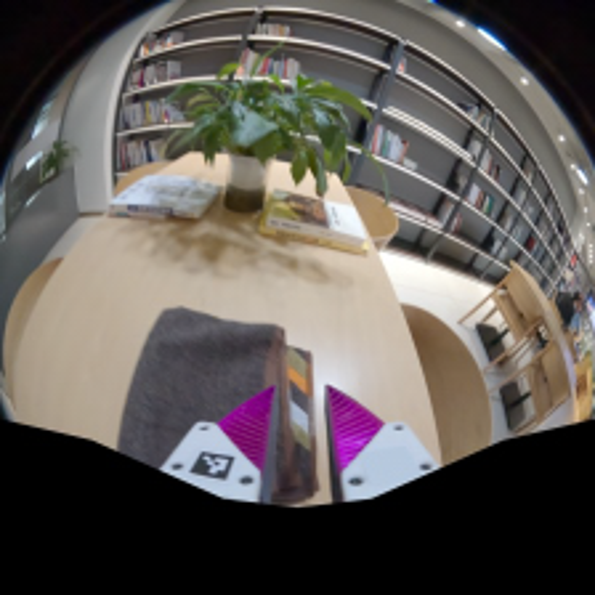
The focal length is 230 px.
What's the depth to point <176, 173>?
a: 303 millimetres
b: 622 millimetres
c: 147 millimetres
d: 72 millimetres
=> b
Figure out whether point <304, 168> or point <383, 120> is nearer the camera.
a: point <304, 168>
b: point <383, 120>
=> a
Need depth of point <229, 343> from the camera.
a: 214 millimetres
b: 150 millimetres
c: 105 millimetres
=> a
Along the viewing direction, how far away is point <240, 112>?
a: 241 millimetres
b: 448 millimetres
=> a
